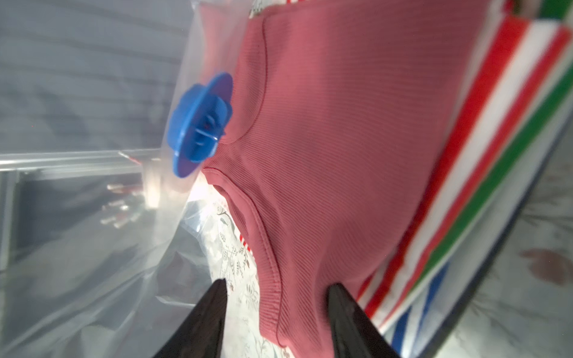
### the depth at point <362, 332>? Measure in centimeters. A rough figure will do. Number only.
7

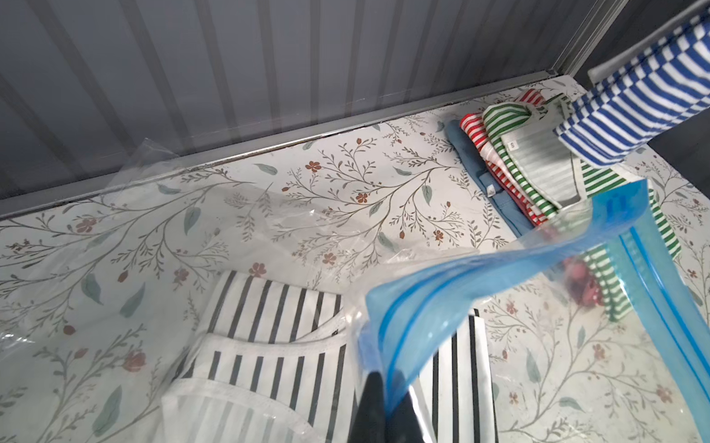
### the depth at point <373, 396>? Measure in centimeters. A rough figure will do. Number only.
8

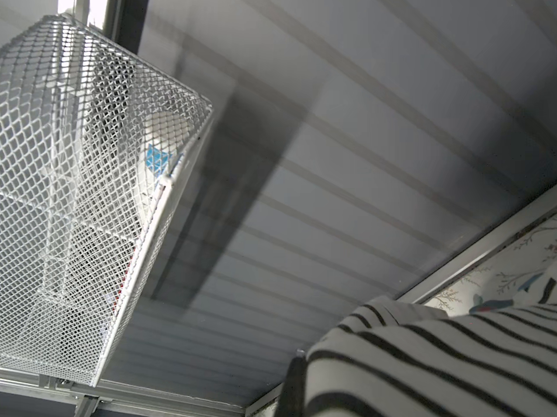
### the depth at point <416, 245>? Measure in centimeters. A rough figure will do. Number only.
38

